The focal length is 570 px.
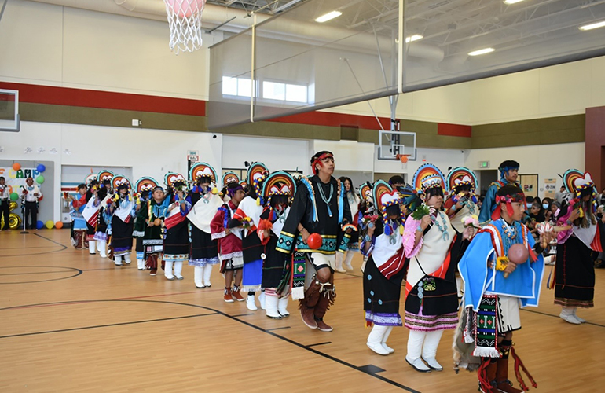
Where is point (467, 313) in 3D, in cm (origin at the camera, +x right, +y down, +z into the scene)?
(109, 77, 378)

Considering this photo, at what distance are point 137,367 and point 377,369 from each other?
188 cm

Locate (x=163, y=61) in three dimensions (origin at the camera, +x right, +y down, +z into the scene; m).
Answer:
(-4.65, -4.52, 19.14)

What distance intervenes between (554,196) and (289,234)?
17.8 meters

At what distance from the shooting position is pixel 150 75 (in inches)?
750

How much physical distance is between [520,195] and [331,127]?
60.7 feet

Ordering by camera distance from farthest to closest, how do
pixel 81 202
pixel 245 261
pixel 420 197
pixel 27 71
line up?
pixel 27 71 → pixel 81 202 → pixel 245 261 → pixel 420 197

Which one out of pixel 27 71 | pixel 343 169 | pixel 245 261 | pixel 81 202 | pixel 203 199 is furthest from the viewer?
pixel 343 169

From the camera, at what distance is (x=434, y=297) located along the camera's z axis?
14.1ft

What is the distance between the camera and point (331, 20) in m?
11.7

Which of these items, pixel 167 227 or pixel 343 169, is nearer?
pixel 167 227

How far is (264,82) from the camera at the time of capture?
1388 centimetres

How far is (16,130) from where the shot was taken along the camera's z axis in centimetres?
1491

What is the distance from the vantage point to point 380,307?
4781 millimetres

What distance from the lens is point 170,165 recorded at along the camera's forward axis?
1941cm

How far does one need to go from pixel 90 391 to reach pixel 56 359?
3.00 ft

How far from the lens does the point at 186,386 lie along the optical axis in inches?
160

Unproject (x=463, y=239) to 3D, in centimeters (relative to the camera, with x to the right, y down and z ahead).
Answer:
(117, 31, 416)

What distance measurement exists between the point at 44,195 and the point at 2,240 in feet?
11.0

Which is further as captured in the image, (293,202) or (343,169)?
(343,169)

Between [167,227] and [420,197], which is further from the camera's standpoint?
[167,227]

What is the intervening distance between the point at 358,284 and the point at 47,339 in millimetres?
4694

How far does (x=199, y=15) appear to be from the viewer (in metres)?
11.9
